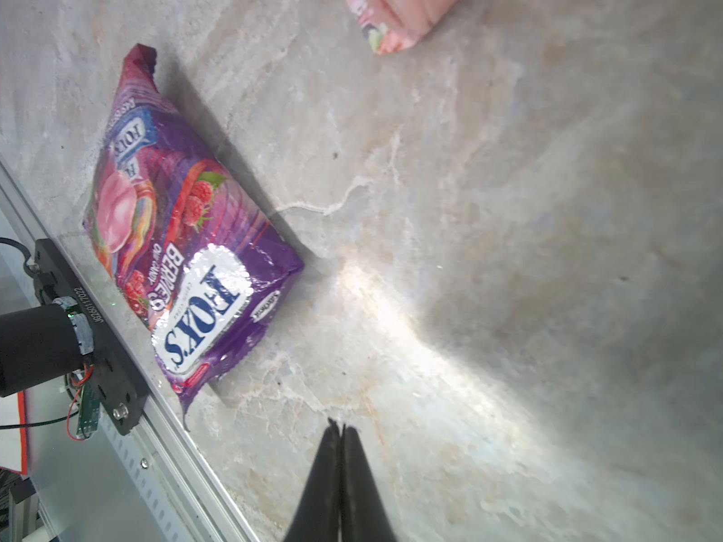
1. Is the surface at 502,242 farther from the camera than the surface at 178,49? (Y/N)
N.
2. How far is the surface at 117,141 from where the picture was taken? Tell me briefly.
5.9 inches, roughly.
3. What's the depth of the surface at 213,142 in this frame? Tell me briefly.
That's 6.4 inches.
4. Could you tell me how far apart the surface at 502,242 and the surface at 307,511 really are? Tell me briefly.
Looks like 3.7 inches.
5. what is distance of the surface at 176,47 to the camera
Tell me briefly.
The camera is 6.4 inches from the surface at 176,47.
6. I want to know how far the surface at 632,77 is from the camera. Tell me briefly.
Depth: 3.5 inches.
7. distance from camera to the surface at 307,511? Tell me briefly.
I'd say 2.4 inches.
